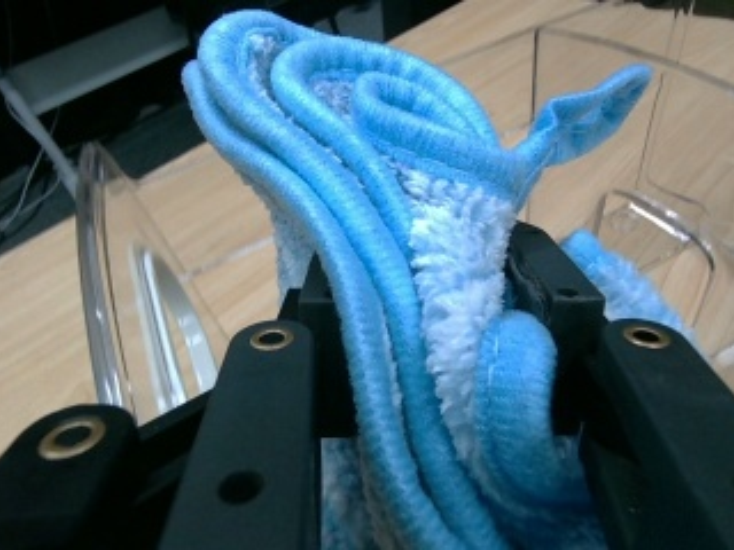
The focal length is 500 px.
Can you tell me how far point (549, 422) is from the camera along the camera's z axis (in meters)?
0.071

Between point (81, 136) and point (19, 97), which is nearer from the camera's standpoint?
point (19, 97)

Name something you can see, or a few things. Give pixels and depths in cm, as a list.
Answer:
- cloth [391, 216]: 8.5 cm

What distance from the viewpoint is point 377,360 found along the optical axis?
0.249 feet

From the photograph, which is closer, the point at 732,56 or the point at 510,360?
the point at 510,360

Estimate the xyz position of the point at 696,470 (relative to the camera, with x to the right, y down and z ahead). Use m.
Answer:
(0.032, 0.019, 0.047)

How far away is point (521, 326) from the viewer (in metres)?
0.077

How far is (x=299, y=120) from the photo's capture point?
0.299ft

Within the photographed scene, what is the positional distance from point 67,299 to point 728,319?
37.2 cm

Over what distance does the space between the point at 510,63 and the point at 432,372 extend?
43.5 cm

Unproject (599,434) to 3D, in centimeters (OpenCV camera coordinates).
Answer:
(3.3, 2.2, 6.8)

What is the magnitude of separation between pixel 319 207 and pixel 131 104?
7.212 ft

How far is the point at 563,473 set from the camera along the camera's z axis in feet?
0.231

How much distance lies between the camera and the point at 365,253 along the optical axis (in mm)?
81

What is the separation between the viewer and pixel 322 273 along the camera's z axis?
0.288 feet

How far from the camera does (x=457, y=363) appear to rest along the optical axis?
0.246ft

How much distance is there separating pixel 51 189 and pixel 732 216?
2019 millimetres

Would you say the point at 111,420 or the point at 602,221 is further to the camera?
the point at 602,221
